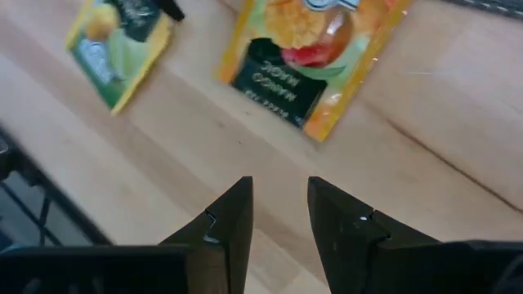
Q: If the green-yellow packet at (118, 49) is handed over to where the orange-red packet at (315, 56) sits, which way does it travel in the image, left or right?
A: right
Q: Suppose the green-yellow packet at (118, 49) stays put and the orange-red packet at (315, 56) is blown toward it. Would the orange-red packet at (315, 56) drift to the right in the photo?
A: no
